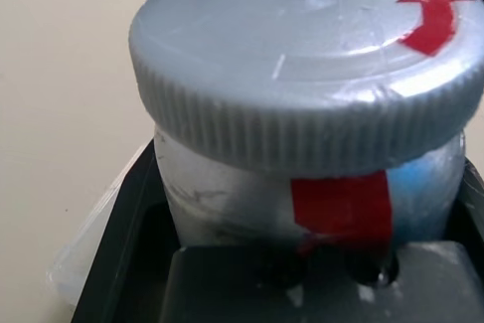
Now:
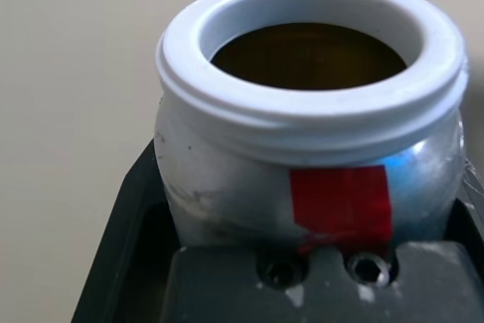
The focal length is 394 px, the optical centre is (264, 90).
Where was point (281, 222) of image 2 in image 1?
on the gripper
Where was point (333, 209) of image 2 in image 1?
on the gripper
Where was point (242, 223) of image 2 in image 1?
on the gripper
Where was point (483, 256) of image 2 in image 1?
on the gripper
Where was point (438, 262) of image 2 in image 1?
on the gripper
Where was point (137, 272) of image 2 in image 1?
on the gripper
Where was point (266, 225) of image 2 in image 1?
on the gripper
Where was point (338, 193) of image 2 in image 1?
on the gripper
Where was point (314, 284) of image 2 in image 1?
on the gripper
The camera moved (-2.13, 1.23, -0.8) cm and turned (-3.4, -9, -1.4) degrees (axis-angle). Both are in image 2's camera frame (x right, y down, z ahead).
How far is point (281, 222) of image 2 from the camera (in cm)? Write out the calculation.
Same point in image 1: it moves with the camera, so can't triangulate
Depth by eye ≈ 6.4 cm
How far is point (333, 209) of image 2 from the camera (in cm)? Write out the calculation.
Same point in image 1: it moves with the camera, so can't triangulate
Depth by eye ≈ 6.3 cm
